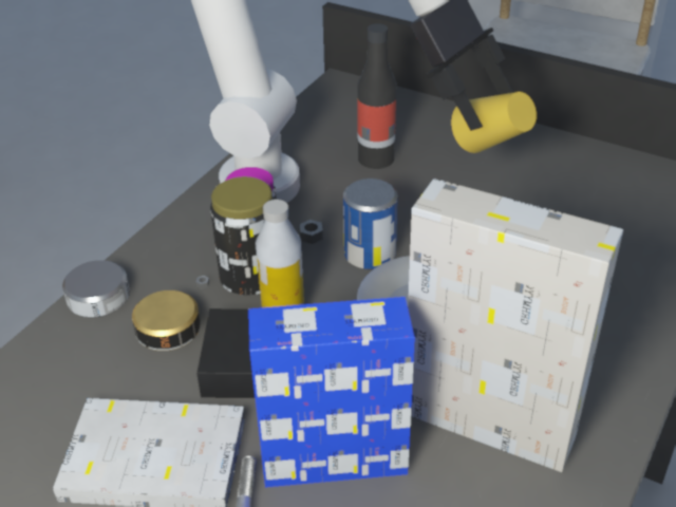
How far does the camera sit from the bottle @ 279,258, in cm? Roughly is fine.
~114 cm
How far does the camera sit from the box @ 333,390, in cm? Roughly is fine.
~93 cm
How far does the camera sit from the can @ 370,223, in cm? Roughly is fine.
~125 cm
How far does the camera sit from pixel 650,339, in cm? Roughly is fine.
~119 cm
